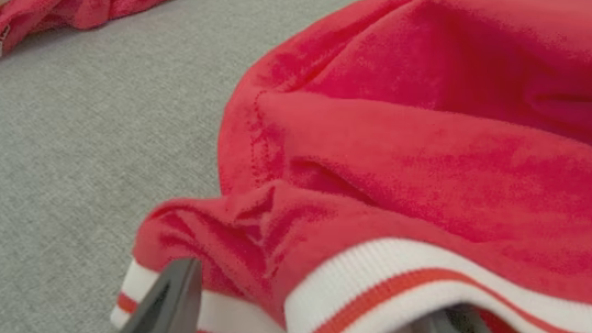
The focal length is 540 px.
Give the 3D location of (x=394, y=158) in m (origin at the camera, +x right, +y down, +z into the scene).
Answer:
(0.028, -0.002, 0.155)

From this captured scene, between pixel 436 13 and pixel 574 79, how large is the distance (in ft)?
0.160

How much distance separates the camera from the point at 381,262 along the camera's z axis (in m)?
0.107

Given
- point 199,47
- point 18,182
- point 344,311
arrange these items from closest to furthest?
1. point 344,311
2. point 18,182
3. point 199,47

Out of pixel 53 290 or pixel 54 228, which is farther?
pixel 54 228

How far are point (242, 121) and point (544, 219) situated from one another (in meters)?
0.101

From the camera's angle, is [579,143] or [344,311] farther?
[579,143]

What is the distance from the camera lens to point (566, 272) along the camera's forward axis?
12.2 cm

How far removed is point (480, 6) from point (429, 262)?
0.338 feet

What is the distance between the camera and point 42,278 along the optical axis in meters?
0.181

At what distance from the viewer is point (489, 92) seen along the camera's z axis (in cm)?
18.5

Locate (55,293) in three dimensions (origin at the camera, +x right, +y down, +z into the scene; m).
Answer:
(-0.078, 0.041, 0.174)

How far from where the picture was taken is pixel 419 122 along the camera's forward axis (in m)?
0.165

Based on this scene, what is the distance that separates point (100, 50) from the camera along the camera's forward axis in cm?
30.7

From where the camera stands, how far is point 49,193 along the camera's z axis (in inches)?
8.50

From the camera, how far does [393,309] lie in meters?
0.097

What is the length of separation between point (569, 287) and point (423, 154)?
5.6 cm

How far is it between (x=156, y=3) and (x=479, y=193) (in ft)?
0.829

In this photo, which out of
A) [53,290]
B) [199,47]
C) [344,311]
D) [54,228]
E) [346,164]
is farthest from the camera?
[199,47]

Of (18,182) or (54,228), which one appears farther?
(18,182)

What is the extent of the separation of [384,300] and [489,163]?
72mm

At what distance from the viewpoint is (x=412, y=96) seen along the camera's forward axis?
7.43 inches

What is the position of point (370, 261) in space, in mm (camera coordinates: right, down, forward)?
(15, 19, 108)
